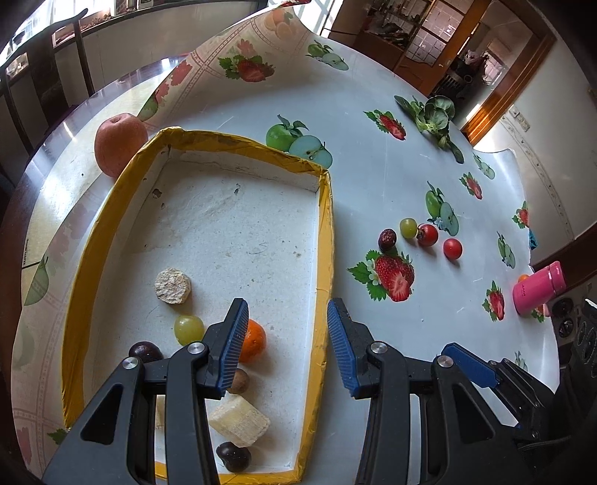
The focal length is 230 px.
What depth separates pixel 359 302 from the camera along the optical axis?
0.218 meters

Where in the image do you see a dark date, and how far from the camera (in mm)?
[387, 239], 240 mm

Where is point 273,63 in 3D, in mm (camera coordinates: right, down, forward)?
(-23, -309, 303)

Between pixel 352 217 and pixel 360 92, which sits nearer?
pixel 352 217

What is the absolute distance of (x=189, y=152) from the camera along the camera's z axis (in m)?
0.218

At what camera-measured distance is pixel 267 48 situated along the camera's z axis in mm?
296

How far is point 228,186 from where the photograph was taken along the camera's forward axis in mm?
232

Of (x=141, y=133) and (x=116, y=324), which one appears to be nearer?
(x=116, y=324)

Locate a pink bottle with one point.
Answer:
(537, 286)

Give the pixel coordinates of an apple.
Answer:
(120, 144)

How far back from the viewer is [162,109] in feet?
0.799

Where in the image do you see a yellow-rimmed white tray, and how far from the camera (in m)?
(325, 231), 0.207 m

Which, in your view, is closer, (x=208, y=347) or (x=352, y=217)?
(x=208, y=347)

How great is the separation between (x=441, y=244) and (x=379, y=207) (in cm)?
12.1

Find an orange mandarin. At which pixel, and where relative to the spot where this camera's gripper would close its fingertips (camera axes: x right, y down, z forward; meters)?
[256,341], offset (-0.022, 0.033, 0.020)

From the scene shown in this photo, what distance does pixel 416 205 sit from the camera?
0.300 meters

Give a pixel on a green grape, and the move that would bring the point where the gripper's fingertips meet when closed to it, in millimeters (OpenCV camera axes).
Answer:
[408,227], offset (152, -57, 130)

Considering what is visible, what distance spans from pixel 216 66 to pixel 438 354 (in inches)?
19.72

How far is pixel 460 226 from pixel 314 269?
0.990ft

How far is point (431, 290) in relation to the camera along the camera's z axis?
0.817 feet

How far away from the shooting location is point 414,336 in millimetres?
214

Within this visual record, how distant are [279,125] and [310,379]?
293mm

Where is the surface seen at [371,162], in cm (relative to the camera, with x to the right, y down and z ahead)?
(11.9, -11.7, 29.8)
